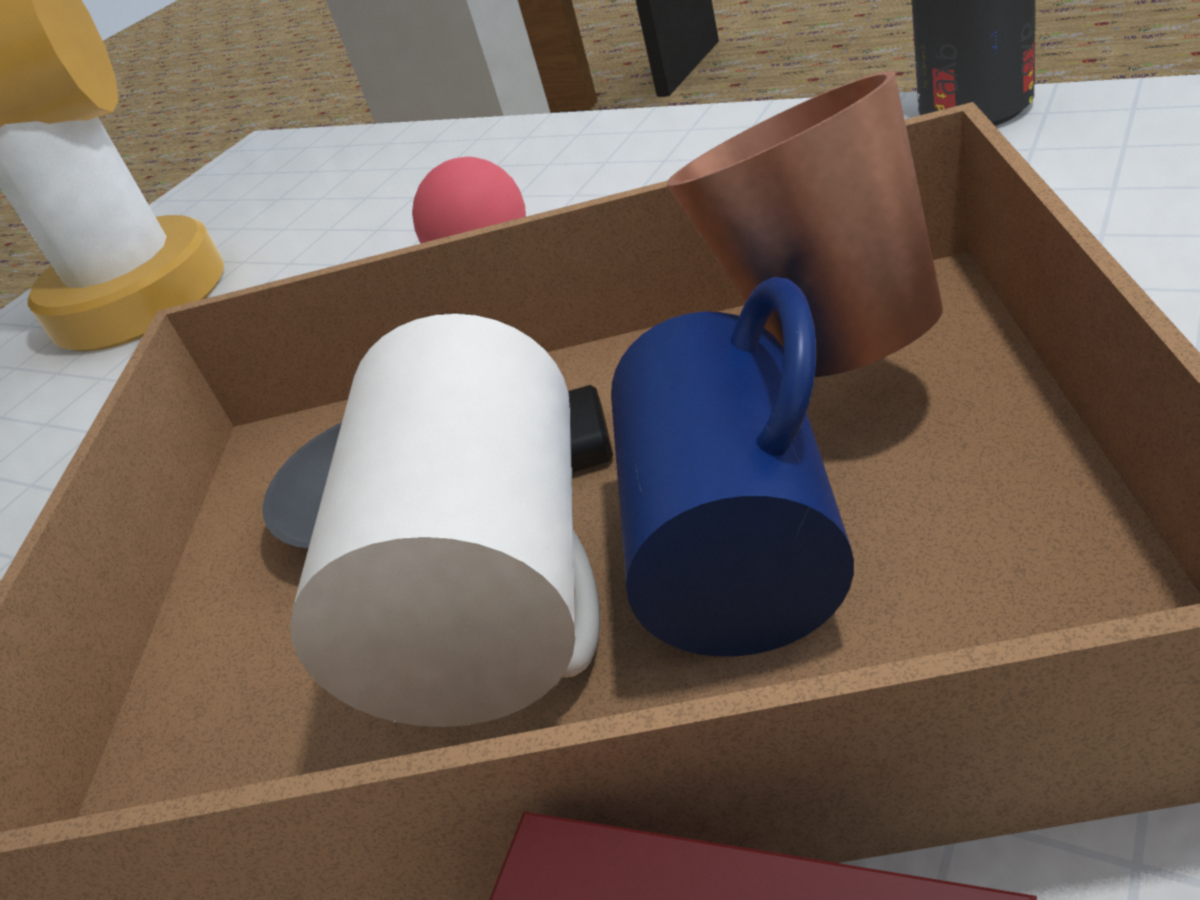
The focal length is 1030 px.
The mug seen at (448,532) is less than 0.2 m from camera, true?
no
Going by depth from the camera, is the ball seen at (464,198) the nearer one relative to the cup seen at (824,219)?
no
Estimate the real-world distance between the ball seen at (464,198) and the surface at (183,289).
They're about 0.224 m apart.
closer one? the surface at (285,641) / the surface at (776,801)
The surface at (776,801) is nearer the lens.
